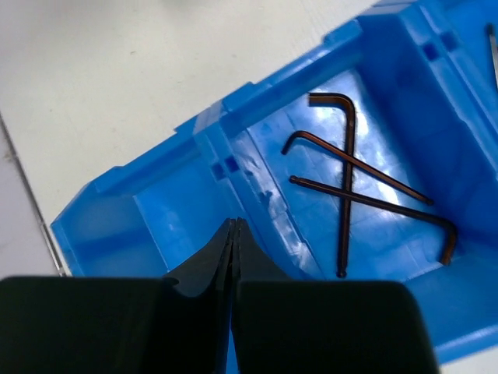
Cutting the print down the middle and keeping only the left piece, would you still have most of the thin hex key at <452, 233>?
no
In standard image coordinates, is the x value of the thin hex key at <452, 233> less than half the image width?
no
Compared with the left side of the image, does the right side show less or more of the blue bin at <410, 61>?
more
